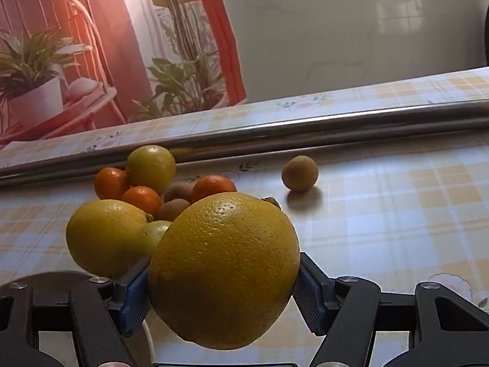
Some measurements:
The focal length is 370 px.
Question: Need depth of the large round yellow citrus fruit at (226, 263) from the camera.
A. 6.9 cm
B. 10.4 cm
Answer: B.

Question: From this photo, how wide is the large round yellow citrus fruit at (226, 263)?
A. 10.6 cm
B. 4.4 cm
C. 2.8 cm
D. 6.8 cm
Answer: B.

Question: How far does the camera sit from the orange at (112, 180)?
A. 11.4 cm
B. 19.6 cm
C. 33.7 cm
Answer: C.

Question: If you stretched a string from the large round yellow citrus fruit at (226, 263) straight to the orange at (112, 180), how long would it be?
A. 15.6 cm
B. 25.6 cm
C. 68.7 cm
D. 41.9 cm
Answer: B.

